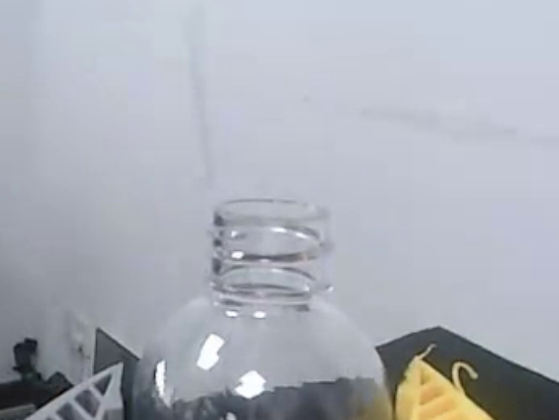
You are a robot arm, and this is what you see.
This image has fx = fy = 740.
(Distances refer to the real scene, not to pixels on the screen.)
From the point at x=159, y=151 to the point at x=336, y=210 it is 437 millimeters.
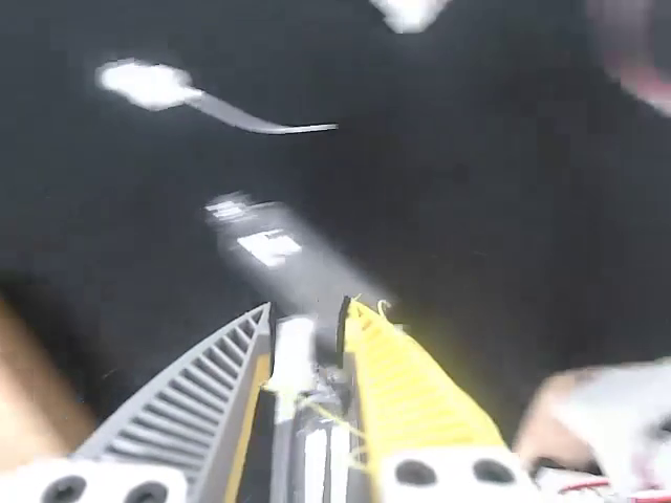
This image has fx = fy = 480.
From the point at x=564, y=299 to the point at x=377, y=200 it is 129 millimeters.
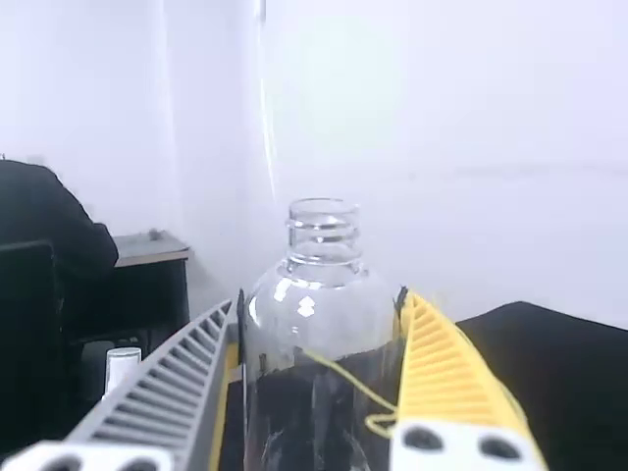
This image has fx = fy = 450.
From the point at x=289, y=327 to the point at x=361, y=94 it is 962 millimeters.
